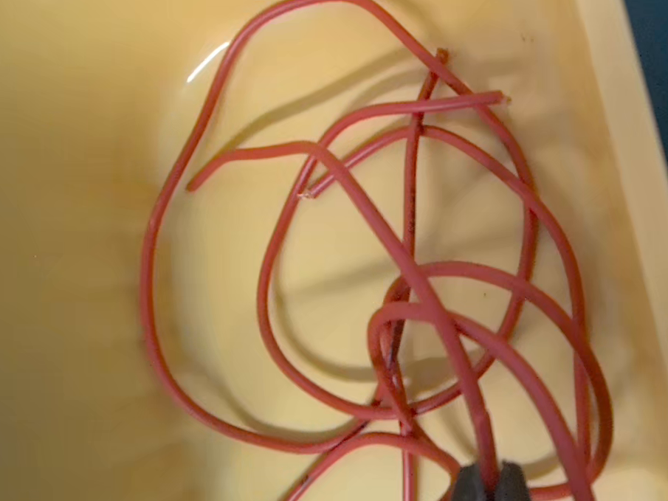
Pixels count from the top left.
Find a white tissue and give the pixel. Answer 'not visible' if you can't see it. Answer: not visible
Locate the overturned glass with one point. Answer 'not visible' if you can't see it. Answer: not visible
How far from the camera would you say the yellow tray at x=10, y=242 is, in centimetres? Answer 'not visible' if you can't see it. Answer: Around 15.9cm
